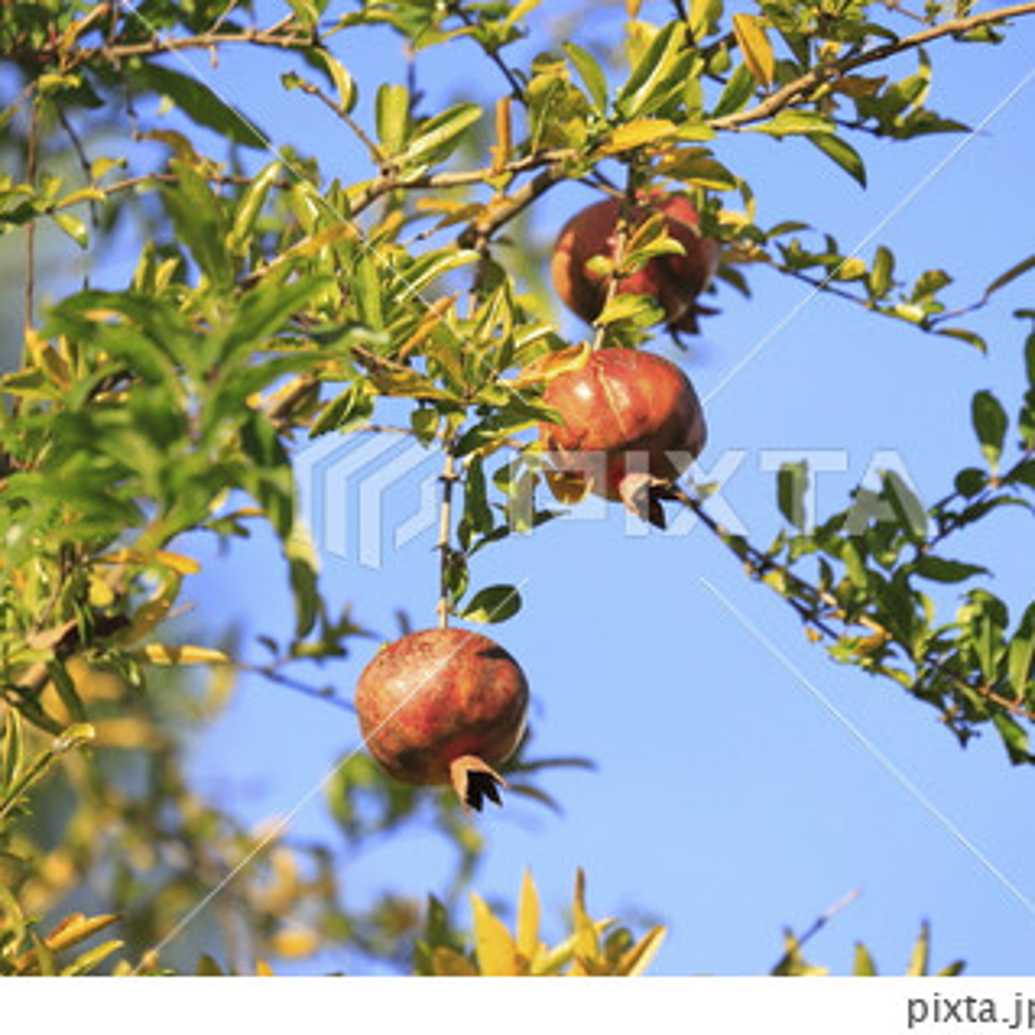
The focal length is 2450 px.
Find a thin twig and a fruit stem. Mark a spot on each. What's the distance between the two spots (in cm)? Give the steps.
Thin twig: pixel (30, 222), depth ≈ 123.6 cm
Fruit stem: pixel (621, 248), depth ≈ 118.4 cm
Gap in the image plane ≈ 29.9 cm
Depth gap = 123.6 - 118.4 = 5.2 cm
Straight-line distance = √(gap in the image plane² + depth gap²) = √(29.9² + 5.2²) = 30.3 cm
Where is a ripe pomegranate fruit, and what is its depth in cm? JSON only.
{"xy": [442, 712], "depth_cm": 110.8}
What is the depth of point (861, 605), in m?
1.261
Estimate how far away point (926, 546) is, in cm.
125.3
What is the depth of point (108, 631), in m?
1.212
